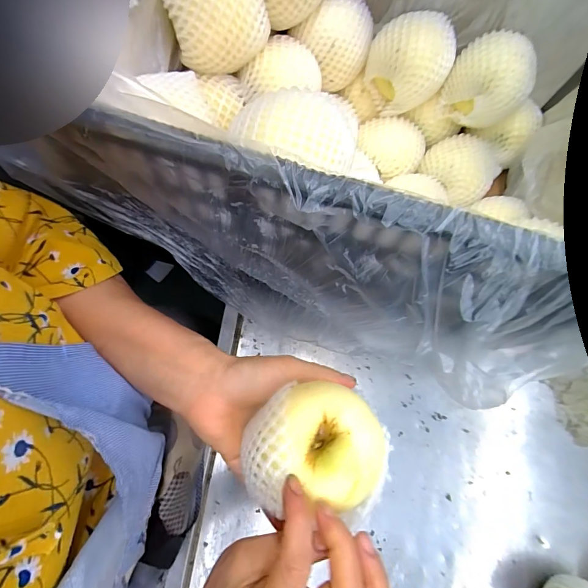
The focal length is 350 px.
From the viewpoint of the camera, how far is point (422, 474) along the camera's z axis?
1.415 ft

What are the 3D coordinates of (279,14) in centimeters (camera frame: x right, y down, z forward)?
(-1.4, -27.0, 34.0)

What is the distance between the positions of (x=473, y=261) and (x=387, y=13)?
34.5 cm

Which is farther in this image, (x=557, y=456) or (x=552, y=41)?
(x=557, y=456)

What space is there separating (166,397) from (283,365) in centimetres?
8.7

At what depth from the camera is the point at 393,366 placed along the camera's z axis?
46.9 cm

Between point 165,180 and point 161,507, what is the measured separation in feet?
0.944

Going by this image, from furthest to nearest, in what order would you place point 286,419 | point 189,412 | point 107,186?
point 107,186
point 189,412
point 286,419

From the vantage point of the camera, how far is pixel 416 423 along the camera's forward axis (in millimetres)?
446

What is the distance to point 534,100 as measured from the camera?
43.3 cm

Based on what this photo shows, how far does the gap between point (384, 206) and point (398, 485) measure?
14.44 inches

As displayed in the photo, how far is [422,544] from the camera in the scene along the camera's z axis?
0.408 meters

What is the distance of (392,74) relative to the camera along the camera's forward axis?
382 millimetres

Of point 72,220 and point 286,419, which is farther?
point 72,220

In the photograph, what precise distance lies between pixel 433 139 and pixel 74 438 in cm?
47.8

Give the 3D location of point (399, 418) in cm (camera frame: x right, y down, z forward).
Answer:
(13.4, 15.9, 44.8)

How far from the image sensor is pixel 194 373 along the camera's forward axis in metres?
0.256

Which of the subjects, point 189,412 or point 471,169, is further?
point 471,169

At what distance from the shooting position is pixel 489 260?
21.1 cm

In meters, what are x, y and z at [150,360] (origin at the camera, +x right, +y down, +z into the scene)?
(-0.105, 0.048, 0.256)

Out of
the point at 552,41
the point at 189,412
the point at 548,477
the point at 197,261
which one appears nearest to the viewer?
the point at 189,412

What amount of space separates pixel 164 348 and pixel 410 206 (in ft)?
0.639

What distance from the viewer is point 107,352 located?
263 mm
